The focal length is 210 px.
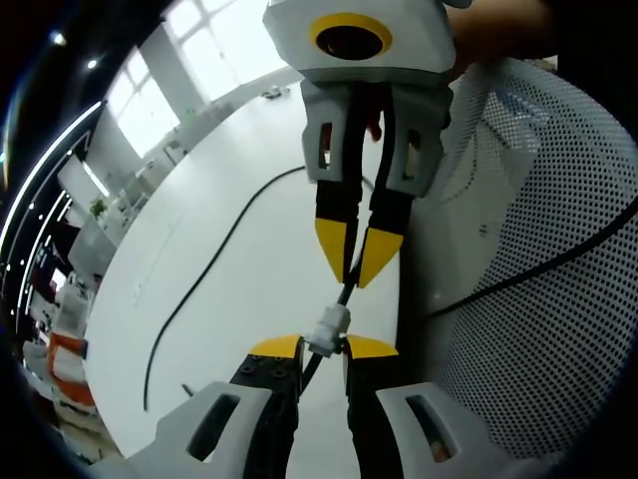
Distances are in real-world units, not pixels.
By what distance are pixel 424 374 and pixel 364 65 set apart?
24.0 cm

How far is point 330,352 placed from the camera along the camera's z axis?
10.7 cm

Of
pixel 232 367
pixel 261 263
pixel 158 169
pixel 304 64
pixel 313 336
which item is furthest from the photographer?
pixel 158 169

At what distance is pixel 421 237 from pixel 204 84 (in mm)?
2828

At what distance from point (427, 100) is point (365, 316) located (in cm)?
20.4

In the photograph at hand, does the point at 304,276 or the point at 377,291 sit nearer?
the point at 377,291

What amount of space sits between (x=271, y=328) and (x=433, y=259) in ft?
0.68

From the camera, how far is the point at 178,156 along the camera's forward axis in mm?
2328

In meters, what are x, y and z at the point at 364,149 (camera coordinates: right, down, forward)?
(0.089, -0.195, 0.410)

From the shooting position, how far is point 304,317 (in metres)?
0.23

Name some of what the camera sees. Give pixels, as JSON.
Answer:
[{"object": "small white cable gland", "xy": [330, 326]}]

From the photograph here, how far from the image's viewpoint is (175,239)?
17.62 inches

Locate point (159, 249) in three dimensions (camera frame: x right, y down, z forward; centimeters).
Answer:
(-44.2, 2.2, 45.2)

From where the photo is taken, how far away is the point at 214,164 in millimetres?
672

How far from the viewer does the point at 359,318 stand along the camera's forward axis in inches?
8.47

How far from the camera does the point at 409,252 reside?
0.814 ft

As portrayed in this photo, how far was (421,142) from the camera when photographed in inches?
3.45

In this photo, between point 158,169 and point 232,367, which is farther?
point 158,169
